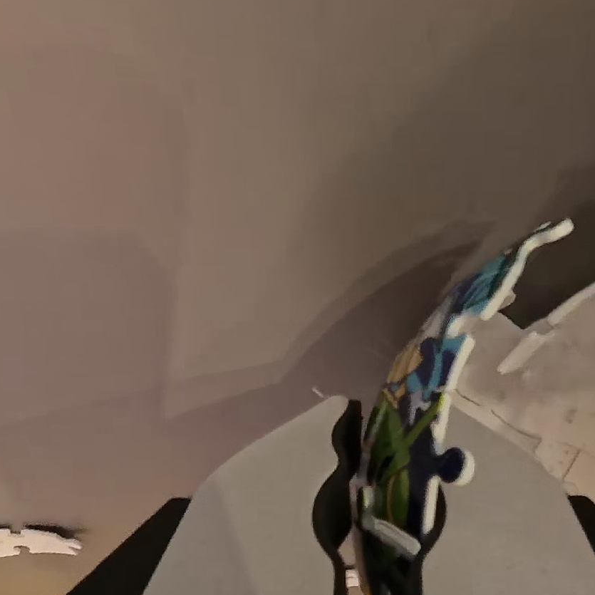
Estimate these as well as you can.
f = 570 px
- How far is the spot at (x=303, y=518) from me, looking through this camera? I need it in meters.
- 0.084 m.
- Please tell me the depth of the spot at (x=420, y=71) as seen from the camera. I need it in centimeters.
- 10.9 cm.
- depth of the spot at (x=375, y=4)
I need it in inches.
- 4.0 in.
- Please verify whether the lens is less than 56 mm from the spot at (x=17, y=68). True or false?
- False.
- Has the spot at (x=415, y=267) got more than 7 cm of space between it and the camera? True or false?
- True.
